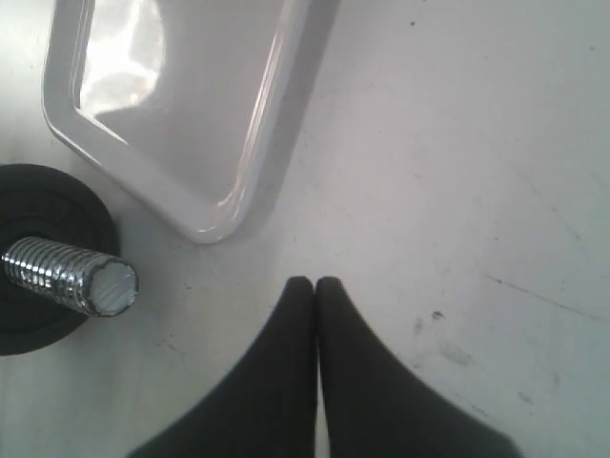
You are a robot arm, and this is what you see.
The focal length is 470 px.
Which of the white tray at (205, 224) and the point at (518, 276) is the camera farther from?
the white tray at (205, 224)
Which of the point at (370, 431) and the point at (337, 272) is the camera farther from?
the point at (337, 272)
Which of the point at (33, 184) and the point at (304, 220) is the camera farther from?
the point at (33, 184)
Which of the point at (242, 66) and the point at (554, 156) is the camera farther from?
the point at (242, 66)
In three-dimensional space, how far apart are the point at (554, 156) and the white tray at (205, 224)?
140 millimetres
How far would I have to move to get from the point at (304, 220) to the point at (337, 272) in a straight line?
24 millimetres
